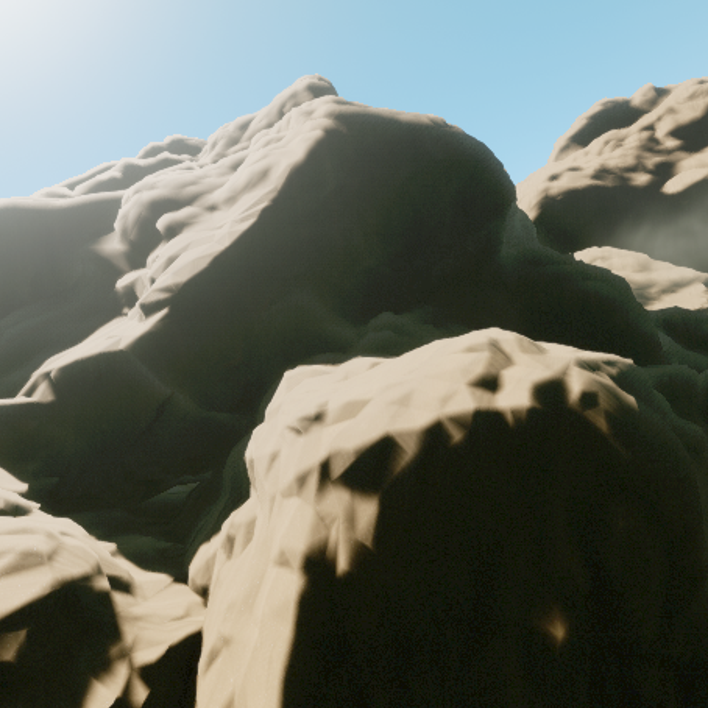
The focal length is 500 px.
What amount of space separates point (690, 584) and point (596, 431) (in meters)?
2.59

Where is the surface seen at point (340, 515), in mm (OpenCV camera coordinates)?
(-189, 2663, 8311)

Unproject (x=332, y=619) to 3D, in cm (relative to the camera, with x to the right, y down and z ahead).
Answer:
(-28, 390, 741)

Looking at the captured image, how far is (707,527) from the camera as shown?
31.0 ft

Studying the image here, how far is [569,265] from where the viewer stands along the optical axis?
954 inches

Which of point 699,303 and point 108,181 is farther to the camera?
point 699,303

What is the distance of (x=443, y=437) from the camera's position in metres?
8.83

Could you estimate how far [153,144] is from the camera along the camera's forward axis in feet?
148

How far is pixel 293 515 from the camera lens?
8.67 metres

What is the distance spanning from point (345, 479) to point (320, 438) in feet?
3.63

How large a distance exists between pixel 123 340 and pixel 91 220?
1602cm

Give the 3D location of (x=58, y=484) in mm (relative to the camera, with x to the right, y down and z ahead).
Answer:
(-8168, 3621, 14660)

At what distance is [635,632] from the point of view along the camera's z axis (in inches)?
253

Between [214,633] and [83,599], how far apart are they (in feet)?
7.05

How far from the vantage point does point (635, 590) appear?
666 cm

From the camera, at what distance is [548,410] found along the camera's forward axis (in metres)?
8.77

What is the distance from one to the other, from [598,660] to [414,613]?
2521mm

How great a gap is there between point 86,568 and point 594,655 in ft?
26.3

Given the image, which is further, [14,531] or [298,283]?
[298,283]

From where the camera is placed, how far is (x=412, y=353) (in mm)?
12031

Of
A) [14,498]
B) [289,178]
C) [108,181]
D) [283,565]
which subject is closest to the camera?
[283,565]

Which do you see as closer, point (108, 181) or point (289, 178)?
point (289, 178)

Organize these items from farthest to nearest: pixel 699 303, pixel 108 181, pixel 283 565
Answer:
pixel 699 303, pixel 108 181, pixel 283 565
